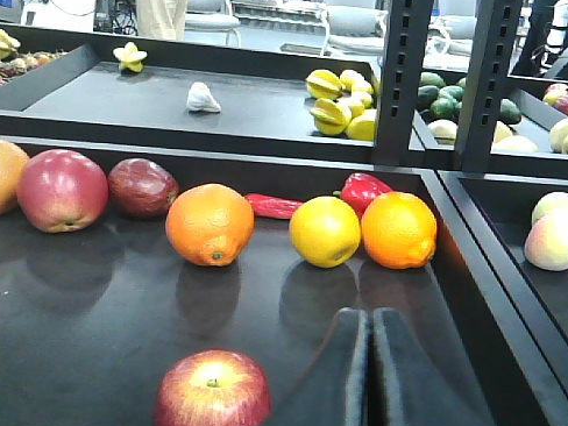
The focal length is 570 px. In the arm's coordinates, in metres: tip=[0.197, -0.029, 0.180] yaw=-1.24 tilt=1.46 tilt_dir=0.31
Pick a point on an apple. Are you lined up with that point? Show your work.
Apple: at (213, 406)
Spot straight below the gripper: below the image
Error right in the image ≈ -0.066 m
Error up in the image ≈ 0.184 m
Image right, in the arm's axes = (cos(yaw), sin(yaw)) = (cos(-1.24), sin(-1.24)) = (0.325, -0.946)
Image up, in the arm's axes = (-sin(yaw), cos(yaw)) = (0.946, 0.325)
Move = error right * image right + error up * image up = -0.066 * (0.325, -0.946) + 0.184 * (0.946, 0.325) = (0.153, 0.122) m
New position = tip + move = (0.197, -0.029) + (0.153, 0.122) = (0.350, 0.093) m
Length of the move = sqrt(0.153^2 + 0.122^2) = 0.196 m
Lined up (within 0.02 m)? 0.196 >= 0.02, so no
